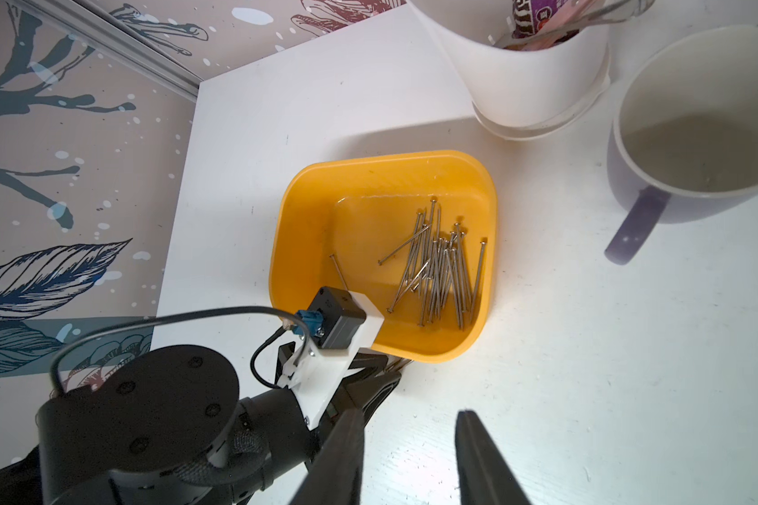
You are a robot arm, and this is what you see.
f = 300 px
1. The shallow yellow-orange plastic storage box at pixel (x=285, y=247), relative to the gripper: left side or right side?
left
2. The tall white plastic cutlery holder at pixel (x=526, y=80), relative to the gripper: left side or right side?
right
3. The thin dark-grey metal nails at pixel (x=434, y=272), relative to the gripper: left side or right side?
right
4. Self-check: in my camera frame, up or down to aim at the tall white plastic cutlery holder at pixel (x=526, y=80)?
up
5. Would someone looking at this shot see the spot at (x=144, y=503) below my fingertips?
yes
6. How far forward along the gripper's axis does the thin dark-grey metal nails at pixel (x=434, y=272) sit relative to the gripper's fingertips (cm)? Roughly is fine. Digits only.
21
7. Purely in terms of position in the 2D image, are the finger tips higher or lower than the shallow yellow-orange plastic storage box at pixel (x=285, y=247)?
lower
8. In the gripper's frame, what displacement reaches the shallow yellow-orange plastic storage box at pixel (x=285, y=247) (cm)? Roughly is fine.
left: 14, down: 6 and forward: 25
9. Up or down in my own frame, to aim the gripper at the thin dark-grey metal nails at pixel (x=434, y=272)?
down
